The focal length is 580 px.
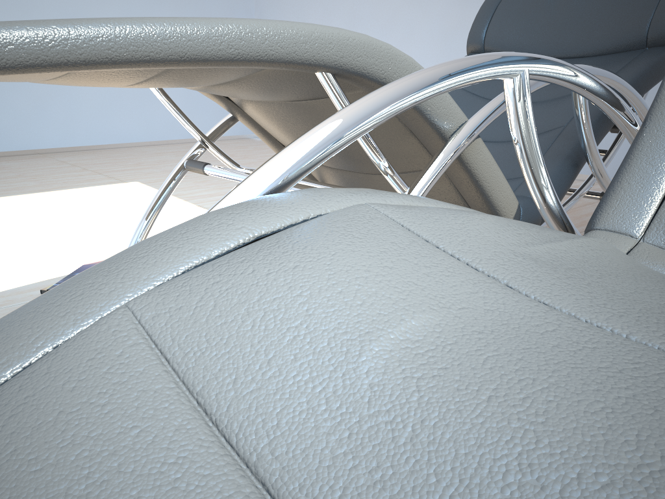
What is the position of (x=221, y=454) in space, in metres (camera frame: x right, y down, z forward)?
(-0.05, 0.09, 0.24)

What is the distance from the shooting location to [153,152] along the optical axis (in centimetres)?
516

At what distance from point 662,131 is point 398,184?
1.37 ft

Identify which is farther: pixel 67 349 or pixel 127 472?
pixel 67 349

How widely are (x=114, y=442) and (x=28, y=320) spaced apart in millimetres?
119

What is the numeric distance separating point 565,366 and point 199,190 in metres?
3.32

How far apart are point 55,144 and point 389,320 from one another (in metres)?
5.50

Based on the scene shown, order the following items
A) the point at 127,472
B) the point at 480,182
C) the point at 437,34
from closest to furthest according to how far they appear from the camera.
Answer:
the point at 127,472 → the point at 480,182 → the point at 437,34

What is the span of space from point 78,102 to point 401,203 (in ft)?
17.6

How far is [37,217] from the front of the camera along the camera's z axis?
8.95 feet

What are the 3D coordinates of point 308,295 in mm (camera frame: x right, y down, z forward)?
(-13, 24, 301)

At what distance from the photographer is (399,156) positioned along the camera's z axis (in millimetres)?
1197

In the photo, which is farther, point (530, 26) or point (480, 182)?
point (530, 26)

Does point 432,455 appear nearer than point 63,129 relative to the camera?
Yes

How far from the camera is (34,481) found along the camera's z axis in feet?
0.75

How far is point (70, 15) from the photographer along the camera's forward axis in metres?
4.95

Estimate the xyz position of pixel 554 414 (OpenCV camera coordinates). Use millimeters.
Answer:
(85, 63, 221)

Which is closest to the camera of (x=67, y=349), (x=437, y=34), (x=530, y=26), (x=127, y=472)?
(x=127, y=472)

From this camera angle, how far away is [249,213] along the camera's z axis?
41 cm

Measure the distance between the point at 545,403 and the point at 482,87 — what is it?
1828 mm

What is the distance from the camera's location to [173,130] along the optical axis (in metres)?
5.80

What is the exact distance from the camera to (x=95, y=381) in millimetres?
274

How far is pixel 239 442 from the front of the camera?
24 centimetres
